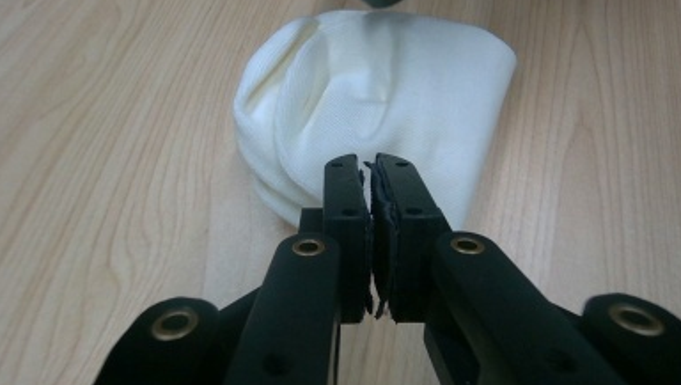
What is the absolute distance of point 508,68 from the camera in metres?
0.124

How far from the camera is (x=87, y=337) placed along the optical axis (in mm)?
131

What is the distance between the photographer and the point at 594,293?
0.118m

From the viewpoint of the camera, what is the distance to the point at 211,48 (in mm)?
189

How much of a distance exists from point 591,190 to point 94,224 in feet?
0.611

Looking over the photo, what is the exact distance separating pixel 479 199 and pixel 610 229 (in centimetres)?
4.3

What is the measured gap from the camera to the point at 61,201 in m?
0.159

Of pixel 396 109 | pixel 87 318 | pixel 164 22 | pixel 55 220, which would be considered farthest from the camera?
pixel 164 22

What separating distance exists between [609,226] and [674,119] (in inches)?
2.09

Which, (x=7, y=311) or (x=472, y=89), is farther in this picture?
(x=7, y=311)

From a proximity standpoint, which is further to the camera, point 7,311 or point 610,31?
point 610,31

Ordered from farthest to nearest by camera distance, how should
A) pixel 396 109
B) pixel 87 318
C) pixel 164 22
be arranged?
pixel 164 22 > pixel 87 318 > pixel 396 109

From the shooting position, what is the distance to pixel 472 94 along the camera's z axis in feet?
0.369

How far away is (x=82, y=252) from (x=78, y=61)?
0.357 feet

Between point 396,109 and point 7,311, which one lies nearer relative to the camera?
point 396,109

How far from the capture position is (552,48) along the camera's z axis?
163 millimetres

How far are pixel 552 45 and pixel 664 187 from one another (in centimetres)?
7.2

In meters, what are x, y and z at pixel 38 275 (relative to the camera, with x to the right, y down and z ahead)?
(-0.115, 0.032, 0.145)

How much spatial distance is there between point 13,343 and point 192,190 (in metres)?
0.080

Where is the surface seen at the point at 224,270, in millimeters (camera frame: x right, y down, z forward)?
(-41, 28, 136)

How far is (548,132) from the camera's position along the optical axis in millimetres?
145

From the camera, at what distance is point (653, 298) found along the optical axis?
115 millimetres

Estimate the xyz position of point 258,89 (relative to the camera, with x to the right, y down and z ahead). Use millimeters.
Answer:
(-25, -31, 116)
